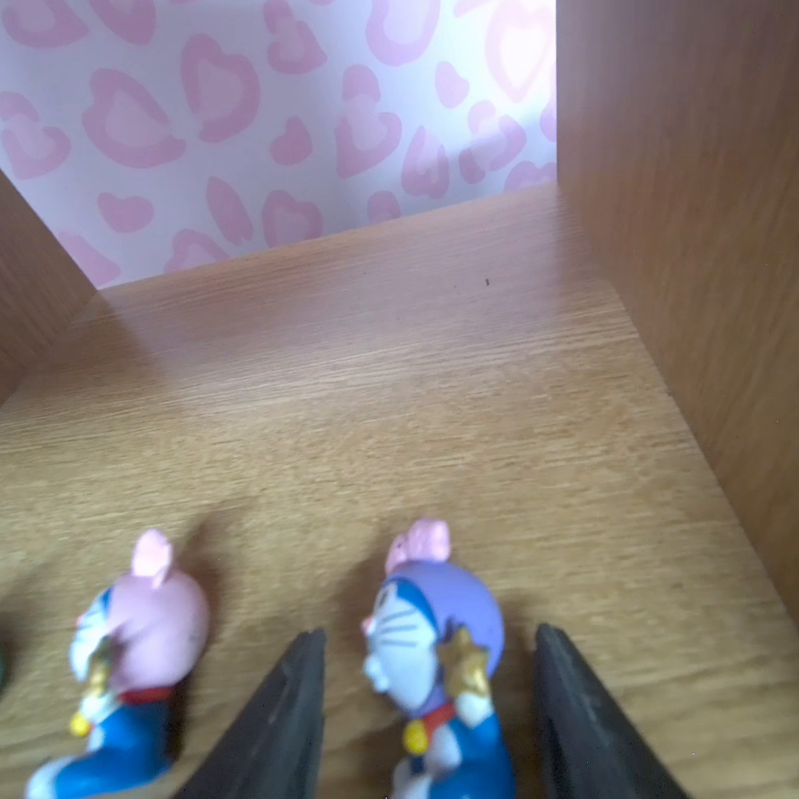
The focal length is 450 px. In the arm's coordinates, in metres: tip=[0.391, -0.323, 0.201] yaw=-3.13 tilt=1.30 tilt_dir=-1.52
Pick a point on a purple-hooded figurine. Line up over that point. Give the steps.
Purple-hooded figurine: at (436, 644)
Where the gripper would land: (428, 651)
Gap right in the image: about 0.004 m
Gap up in the image: about -0.004 m
Image right, in the arm's axes = (cos(yaw), sin(yaw)) = (cos(-3.13), sin(-3.13)) = (-1.000, -0.012)
Image up, in the arm's axes = (-sin(yaw), cos(yaw)) = (0.012, -1.000)
Move = gap right * image right + gap up * image up = 0.004 * (-1.000, -0.012) + (-0.004) * (0.012, -1.000) = (-0.004, 0.004) m
Goal = tip + move = (0.391, -0.323) + (-0.004, 0.004) = (0.387, -0.319) m
Length of the move = sqrt((-0.004)^2 + 0.004^2) = 0.006 m
Lined up before the move (within 0.02 m)? 0.006 < 0.02, so yes
